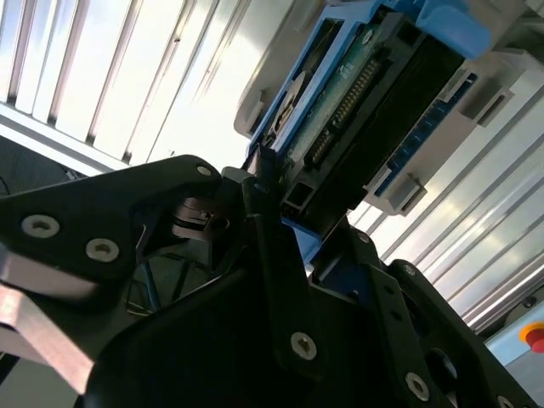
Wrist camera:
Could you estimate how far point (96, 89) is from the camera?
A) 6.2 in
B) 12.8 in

B

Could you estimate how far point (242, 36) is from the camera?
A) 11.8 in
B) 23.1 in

A

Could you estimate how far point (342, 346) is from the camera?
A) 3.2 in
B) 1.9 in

A

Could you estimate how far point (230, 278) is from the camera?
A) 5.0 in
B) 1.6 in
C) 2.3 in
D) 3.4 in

D

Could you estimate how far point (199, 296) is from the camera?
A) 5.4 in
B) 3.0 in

B

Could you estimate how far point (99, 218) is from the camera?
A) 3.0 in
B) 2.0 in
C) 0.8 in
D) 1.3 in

A

